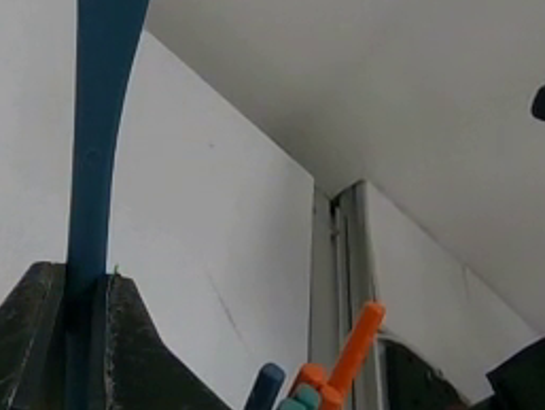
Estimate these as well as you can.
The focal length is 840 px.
Input: What is the depth value of the spot at pixel (389, 315)?
Output: 64.0 cm
Input: I'm trying to tell which is farther from the camera, the spot at pixel (34, 179) or the spot at pixel (463, 5).
Output: the spot at pixel (463, 5)
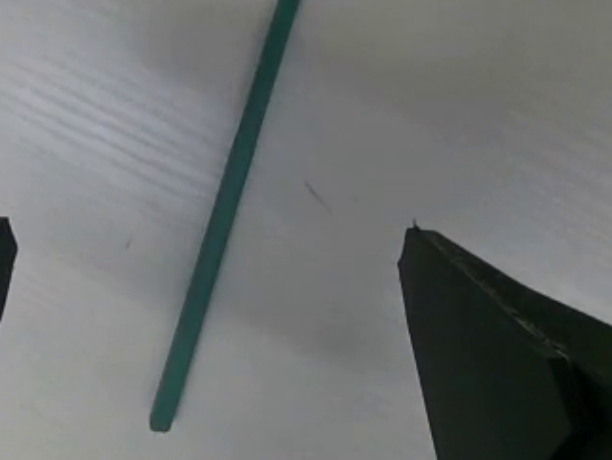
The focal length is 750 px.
Input: What is the depth value of the spot at pixel (449, 132)?
Output: 19.2 cm
Input: I'm trying to tell which is farther from the camera, the spot at pixel (192, 287) or the spot at pixel (569, 88).
Output: the spot at pixel (192, 287)
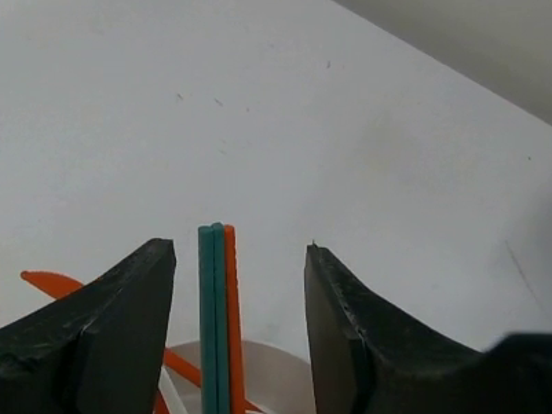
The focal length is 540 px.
Input: What is the depth value of the spot at pixel (287, 307)?
Output: 38.4 cm
Input: I'm trying to tell which is farther from the camera, the spot at pixel (183, 366) or the spot at pixel (274, 319).
Output: the spot at pixel (274, 319)
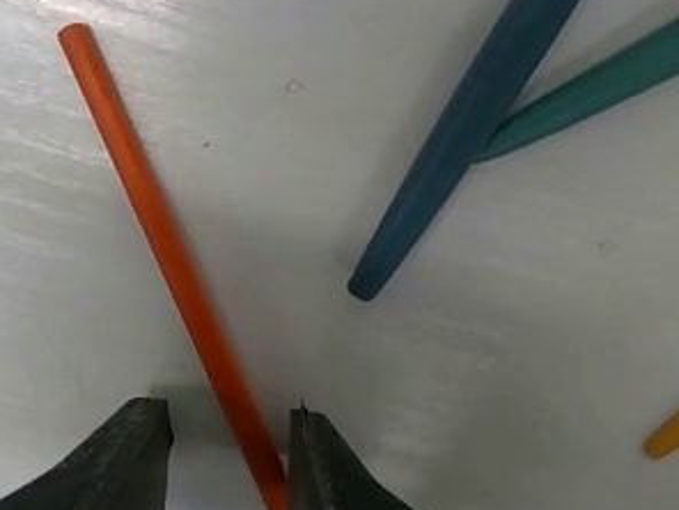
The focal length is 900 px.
Input: What is the depth value of the spot at pixel (198, 446)?
Output: 15.0 cm
